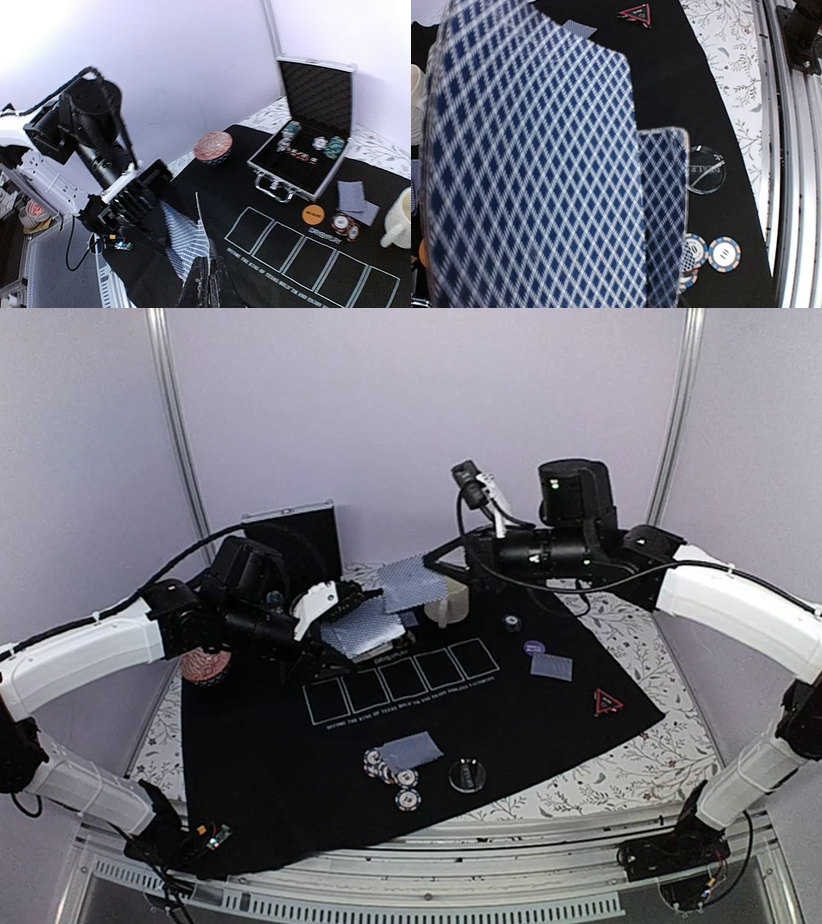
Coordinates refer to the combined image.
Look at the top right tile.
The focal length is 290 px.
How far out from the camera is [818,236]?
299mm

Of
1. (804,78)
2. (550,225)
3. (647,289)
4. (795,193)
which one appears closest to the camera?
(550,225)

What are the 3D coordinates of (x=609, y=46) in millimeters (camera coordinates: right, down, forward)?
(-9, -175, 448)

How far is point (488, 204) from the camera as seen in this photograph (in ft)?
0.149

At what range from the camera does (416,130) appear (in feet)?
1.132

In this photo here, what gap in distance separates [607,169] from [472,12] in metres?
0.045

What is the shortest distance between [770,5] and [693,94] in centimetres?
35.6

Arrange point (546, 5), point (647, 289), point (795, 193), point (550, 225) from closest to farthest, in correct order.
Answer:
point (550, 225) → point (647, 289) → point (795, 193) → point (546, 5)

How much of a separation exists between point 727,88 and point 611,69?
1.246ft

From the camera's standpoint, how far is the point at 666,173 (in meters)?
0.077

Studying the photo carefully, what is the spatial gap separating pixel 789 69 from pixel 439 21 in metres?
0.729

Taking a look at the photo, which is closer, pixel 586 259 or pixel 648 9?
pixel 586 259

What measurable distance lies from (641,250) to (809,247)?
1.095ft

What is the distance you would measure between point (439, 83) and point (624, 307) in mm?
65

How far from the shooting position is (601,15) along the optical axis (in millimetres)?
490

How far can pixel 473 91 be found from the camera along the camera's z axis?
4.4 centimetres

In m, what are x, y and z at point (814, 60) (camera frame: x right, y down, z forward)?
(0.368, -0.170, 0.431)

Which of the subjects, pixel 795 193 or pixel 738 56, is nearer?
pixel 795 193

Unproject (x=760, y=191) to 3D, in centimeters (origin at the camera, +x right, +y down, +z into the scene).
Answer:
(18.0, 4.7, 33.0)

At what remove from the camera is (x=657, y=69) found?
422 millimetres

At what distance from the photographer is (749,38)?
0.462 meters

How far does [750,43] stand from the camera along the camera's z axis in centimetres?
45.6

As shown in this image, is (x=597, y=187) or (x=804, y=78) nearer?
(x=597, y=187)
